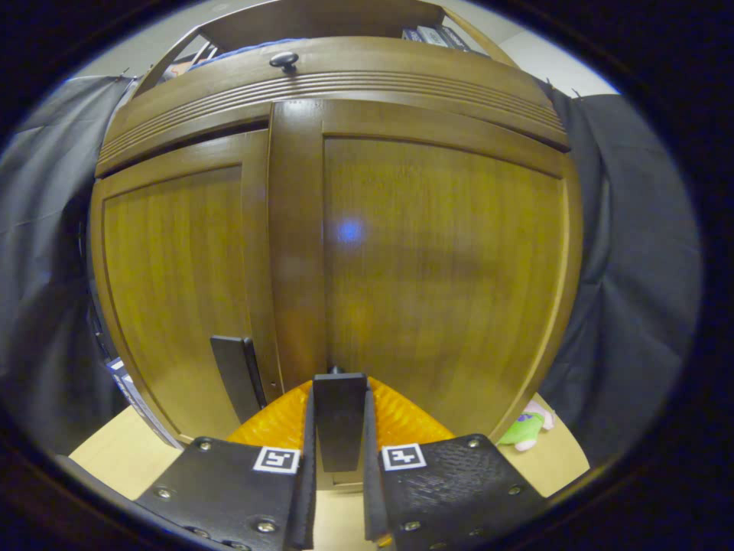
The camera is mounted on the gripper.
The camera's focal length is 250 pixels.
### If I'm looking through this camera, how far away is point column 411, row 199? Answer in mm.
About 156 mm from the camera.

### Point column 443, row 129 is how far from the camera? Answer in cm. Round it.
Looks like 14 cm.

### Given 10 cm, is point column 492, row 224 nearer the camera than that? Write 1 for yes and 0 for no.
0

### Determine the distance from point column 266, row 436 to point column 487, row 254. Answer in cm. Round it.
I'd say 19 cm.

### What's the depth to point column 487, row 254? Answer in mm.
Somewhere near 174 mm.

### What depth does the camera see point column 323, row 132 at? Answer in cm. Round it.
It's about 13 cm away.

